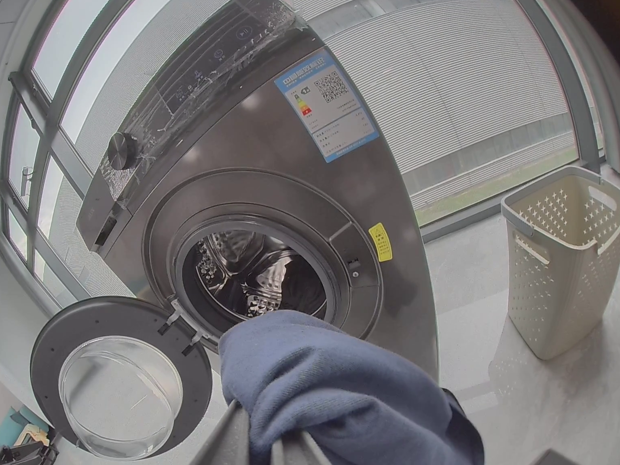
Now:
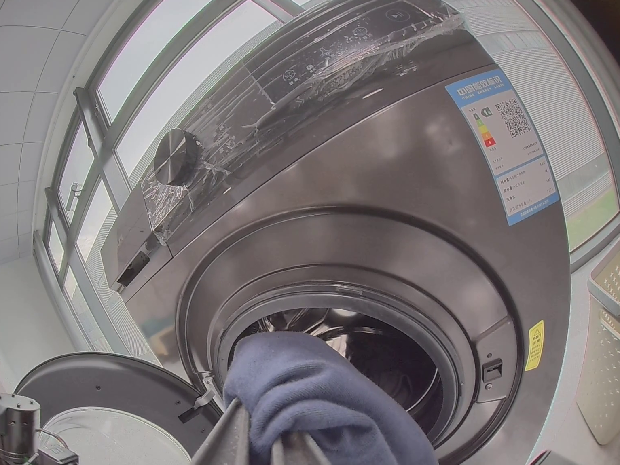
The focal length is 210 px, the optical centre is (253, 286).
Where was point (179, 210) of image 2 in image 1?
[131, 184]
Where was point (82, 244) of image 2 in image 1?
[43, 224]
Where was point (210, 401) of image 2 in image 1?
[178, 317]
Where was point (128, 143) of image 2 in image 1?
[70, 115]
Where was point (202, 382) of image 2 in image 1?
[170, 304]
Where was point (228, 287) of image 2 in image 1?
[171, 228]
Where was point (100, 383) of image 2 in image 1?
[98, 318]
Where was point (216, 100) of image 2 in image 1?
[140, 110]
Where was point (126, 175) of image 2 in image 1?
[72, 143]
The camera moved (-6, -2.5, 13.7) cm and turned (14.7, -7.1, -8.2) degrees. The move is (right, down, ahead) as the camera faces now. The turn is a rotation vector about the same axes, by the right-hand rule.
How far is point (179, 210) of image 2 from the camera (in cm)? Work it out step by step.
Match in image 1: (131, 184)
Lens distortion: too large to triangulate
Depth by eye ≈ 21.3 cm
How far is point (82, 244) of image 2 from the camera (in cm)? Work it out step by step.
Match in image 1: (43, 224)
Lens distortion: too large to triangulate
Depth by eye ≈ 207.0 cm
